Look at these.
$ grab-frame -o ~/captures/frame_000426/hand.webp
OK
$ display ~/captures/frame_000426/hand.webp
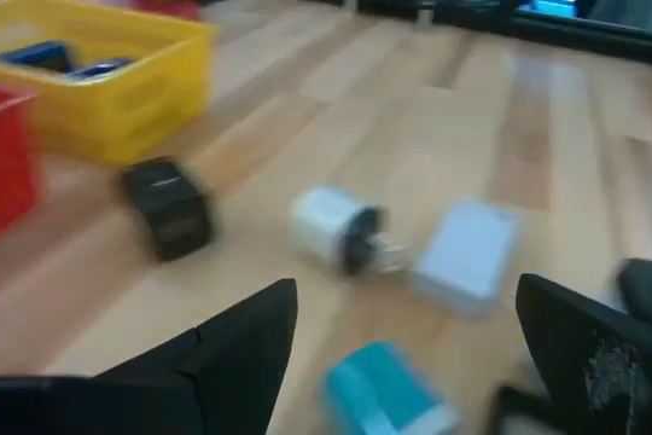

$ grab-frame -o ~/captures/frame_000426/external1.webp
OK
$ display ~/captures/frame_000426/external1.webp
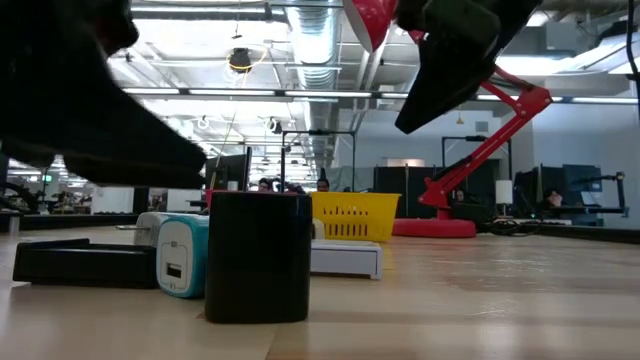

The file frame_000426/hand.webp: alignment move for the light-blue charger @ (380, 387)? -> 0.9 cm to the left and 3.7 cm down
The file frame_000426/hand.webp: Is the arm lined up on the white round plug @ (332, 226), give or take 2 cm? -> no
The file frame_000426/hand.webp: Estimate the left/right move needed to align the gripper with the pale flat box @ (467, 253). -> 3.5 cm to the right
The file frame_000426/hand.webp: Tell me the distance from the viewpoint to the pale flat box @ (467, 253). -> 19.4 cm
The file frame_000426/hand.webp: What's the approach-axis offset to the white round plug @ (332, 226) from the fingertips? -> 7.1 cm
